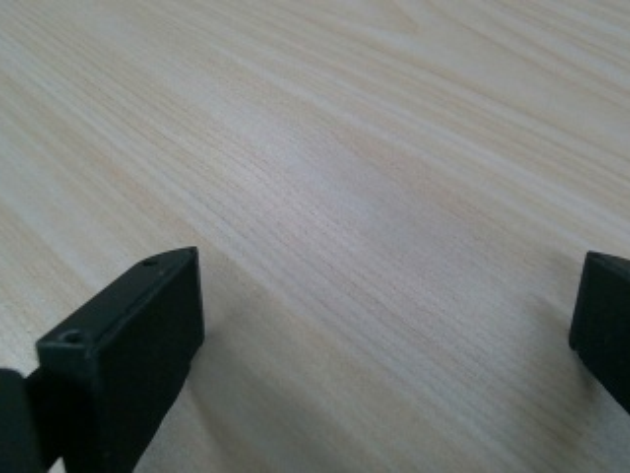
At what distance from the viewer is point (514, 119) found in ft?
0.430

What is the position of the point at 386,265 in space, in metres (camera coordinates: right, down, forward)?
(0.019, 0.007, 0.111)

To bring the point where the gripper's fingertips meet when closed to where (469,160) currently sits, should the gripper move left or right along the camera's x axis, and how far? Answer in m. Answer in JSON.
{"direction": "right", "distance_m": 0.030}

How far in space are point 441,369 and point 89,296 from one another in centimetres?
8.9

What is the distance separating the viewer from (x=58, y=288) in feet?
0.372

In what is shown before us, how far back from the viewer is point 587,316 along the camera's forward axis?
0.080 m

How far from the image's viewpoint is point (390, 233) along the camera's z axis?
0.377ft

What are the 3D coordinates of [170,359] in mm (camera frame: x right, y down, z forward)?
(-24, 20, 73)

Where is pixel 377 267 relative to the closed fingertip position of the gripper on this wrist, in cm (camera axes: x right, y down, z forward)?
(0.0, 0.1, -0.1)

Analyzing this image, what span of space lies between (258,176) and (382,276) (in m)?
0.047

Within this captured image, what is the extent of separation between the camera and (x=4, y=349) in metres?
0.106

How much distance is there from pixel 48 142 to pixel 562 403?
159mm

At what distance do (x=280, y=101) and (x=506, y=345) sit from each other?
0.322 ft

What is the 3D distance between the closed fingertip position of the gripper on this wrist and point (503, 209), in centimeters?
3.9

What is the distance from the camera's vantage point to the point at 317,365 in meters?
0.100

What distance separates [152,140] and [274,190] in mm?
43

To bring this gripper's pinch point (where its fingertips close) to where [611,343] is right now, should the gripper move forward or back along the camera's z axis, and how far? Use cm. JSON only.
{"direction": "back", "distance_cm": 3.7}

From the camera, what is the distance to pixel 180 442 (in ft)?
0.312

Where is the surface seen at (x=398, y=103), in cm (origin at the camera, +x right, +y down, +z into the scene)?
(2.7, -4.3, 13.6)

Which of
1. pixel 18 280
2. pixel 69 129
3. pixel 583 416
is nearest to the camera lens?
pixel 583 416

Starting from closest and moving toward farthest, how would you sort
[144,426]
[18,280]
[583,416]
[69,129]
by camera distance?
[144,426] → [583,416] → [18,280] → [69,129]

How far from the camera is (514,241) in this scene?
112 millimetres

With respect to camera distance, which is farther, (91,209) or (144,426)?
(91,209)

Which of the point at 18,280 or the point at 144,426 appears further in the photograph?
the point at 18,280

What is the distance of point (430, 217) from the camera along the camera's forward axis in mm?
117

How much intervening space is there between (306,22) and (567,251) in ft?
0.387

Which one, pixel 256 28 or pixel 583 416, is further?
pixel 256 28
